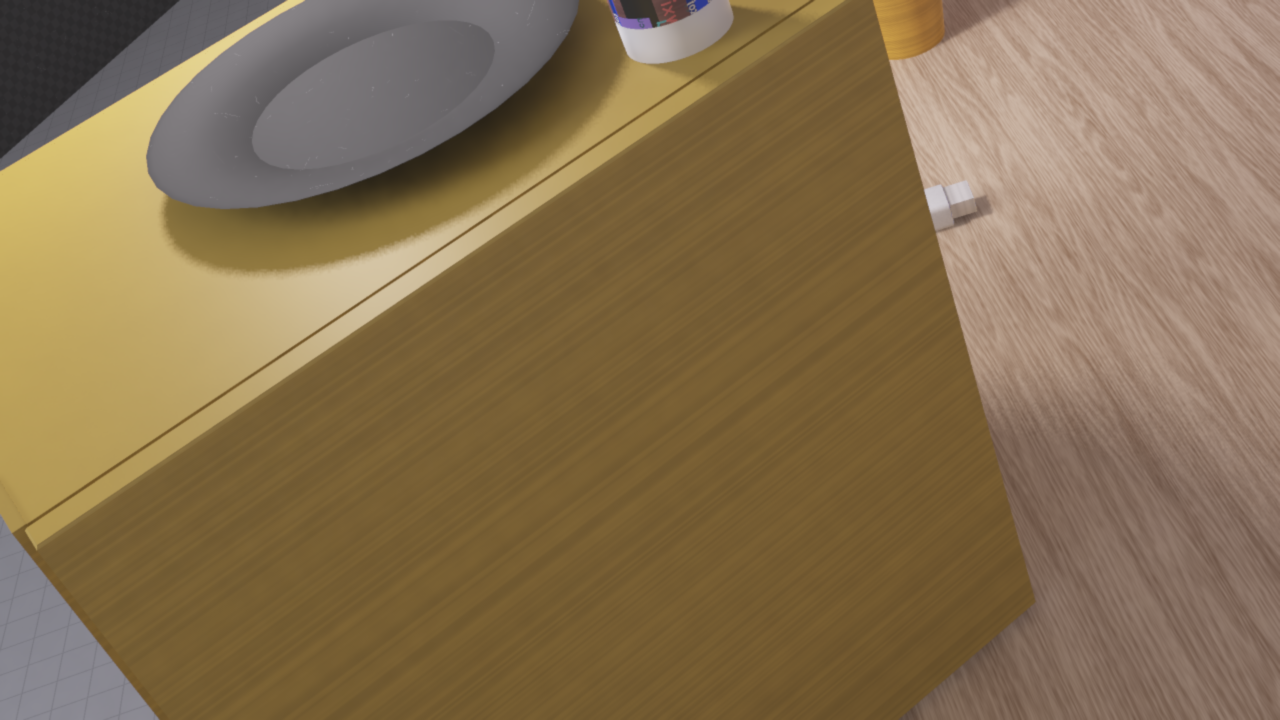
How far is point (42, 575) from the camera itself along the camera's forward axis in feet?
7.445

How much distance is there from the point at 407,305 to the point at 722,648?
0.234 meters

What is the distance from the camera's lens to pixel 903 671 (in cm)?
77.9

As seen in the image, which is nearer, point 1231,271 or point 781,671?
point 781,671

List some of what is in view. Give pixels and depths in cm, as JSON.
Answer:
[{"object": "plate", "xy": [345, 94], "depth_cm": 68.1}]

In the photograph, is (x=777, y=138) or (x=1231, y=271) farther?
(x=1231, y=271)

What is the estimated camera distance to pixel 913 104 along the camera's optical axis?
1207mm

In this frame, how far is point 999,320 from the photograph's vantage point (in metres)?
0.993

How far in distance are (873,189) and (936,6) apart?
2.079 feet

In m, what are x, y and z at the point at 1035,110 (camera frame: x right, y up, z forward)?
(0.274, 0.173, 1.150)

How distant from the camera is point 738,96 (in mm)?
599

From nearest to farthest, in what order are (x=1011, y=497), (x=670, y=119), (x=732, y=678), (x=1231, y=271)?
(x=670, y=119)
(x=732, y=678)
(x=1011, y=497)
(x=1231, y=271)

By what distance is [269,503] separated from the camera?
553 millimetres

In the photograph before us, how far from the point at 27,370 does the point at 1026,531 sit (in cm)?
50.2

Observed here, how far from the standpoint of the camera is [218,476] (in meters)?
0.539

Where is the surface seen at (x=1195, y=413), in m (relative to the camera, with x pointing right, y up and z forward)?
(0.296, -0.028, 0.883)

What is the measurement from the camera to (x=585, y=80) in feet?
2.068

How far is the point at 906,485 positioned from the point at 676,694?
13.7cm
